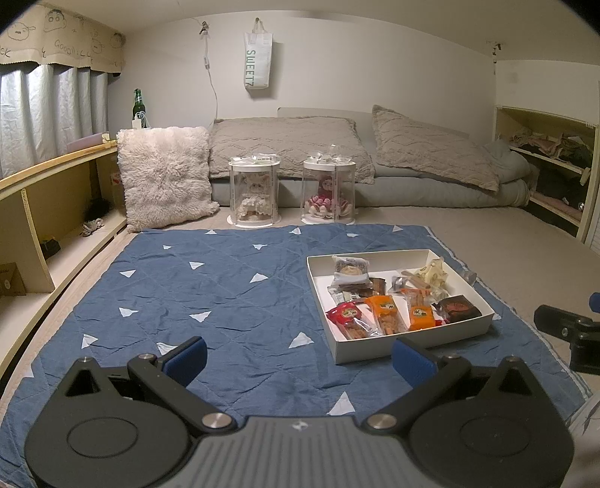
Query: As seen in the photo, which lies farther from the camera: the spot at <296, 92> or the spot at <133, 310>?
Result: The spot at <296, 92>.
Query: How far from the camera would you say the spot at <149, 433> is?
Result: 5.0 cm.
Query: What's the as-the-crow-flies distance from the spot at <317, 106> to the spot at <134, 199>?
Result: 102.6 cm.
Query: I'd like the distance from the camera to the spot at <317, 106>.
Result: 128.2 cm.
Query: Work out how far the spot at <439, 213> is from the camera's viewpoint.
Result: 113.1 cm.
Query: Can you see whether the spot at <362, 154> or the spot at <134, 199> is farther from the camera?
Result: The spot at <362, 154>.
